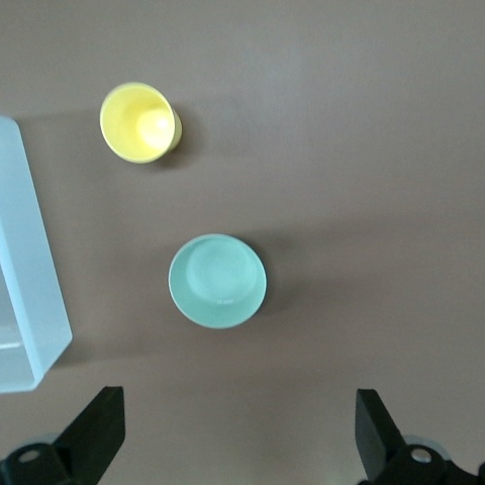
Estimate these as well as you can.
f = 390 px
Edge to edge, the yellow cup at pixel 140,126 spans 0.086 m.
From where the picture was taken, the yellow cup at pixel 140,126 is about 0.469 m away.
